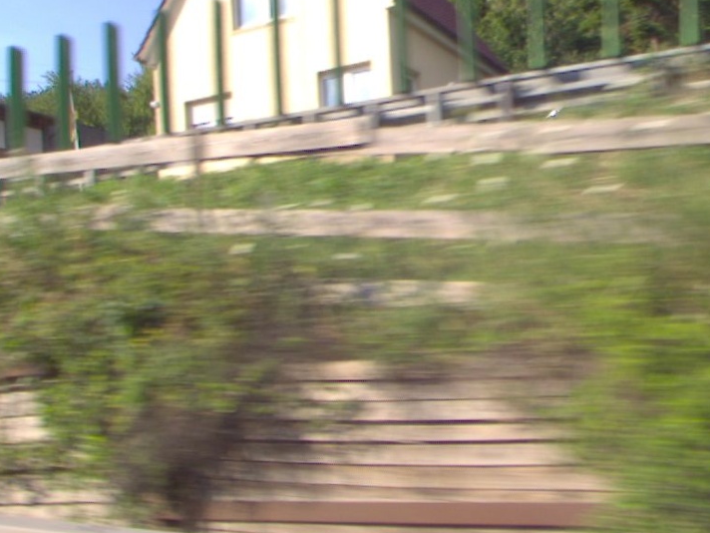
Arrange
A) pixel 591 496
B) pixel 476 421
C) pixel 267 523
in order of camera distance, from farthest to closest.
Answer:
1. pixel 267 523
2. pixel 476 421
3. pixel 591 496

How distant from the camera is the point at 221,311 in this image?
5381 mm

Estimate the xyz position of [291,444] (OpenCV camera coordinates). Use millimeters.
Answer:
(-320, 888, 5102)

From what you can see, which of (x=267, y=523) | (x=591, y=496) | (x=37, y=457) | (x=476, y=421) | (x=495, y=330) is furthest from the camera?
(x=37, y=457)

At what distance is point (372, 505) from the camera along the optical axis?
485 cm

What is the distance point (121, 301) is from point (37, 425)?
1.19m

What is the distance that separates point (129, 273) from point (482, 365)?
2.36 metres

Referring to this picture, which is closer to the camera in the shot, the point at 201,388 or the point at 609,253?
the point at 609,253

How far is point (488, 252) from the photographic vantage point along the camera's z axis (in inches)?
198

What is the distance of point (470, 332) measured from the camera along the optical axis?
4.77 metres

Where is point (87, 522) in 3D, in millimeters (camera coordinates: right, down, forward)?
(-1589, 1481, 6038)

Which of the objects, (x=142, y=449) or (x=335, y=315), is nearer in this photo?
(x=335, y=315)

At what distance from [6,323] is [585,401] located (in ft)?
13.5

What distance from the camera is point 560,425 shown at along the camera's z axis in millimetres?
4250

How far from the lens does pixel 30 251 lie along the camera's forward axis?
6.82 metres

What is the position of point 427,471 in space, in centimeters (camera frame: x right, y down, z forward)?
(36, 96, 470)

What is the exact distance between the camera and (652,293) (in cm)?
415

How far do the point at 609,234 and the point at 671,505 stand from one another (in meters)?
1.36

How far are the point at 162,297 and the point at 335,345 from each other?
1446 mm

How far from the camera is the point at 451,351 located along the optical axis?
15.4 ft

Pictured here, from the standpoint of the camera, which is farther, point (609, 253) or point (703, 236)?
point (609, 253)

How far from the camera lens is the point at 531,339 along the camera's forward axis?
177 inches

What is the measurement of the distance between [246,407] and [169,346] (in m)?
0.61
